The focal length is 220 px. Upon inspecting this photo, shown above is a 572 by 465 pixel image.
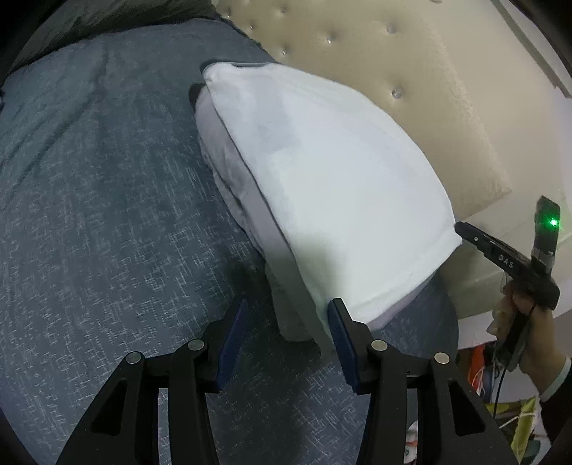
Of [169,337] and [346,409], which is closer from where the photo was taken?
[169,337]

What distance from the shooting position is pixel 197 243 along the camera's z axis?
0.204 m

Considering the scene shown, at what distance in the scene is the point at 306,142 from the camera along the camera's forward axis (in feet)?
0.523

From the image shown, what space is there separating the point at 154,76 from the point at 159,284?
0.392 metres

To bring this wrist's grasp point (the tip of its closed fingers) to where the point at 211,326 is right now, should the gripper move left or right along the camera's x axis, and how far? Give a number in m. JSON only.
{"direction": "left", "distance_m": 0.032}

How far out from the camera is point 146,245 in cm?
18.2

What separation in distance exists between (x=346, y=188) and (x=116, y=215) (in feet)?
0.729

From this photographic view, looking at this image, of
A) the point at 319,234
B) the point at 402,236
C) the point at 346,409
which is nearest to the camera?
the point at 319,234

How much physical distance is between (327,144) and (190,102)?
0.262m

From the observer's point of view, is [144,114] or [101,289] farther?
[144,114]

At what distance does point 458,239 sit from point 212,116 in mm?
305

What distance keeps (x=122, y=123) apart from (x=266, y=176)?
263 millimetres

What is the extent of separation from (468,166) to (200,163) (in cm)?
40.4

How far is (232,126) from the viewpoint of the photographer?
169mm

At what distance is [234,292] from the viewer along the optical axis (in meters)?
0.200

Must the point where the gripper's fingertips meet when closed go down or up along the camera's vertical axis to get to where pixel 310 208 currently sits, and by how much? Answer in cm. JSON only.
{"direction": "up", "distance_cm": 5.7}

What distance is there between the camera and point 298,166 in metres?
0.148

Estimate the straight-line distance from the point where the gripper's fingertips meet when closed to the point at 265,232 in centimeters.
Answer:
5.0

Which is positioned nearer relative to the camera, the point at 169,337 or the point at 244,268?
the point at 169,337

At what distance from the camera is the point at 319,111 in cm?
18.5

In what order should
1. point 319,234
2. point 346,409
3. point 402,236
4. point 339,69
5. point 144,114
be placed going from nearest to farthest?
point 319,234
point 402,236
point 346,409
point 144,114
point 339,69

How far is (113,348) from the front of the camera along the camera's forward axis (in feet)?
0.433

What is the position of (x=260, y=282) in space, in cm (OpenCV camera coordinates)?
(-2.7, 3.7, 21.5)

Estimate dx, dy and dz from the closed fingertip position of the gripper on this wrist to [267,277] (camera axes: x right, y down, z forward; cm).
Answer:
(-1.9, -0.3, 7.7)

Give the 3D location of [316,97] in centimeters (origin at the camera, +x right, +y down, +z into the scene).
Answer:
(3.1, -15.9, 20.0)

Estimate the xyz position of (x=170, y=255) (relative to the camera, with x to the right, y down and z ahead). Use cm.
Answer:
(-11.2, 1.1, 18.9)

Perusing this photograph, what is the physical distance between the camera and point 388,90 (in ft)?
0.975
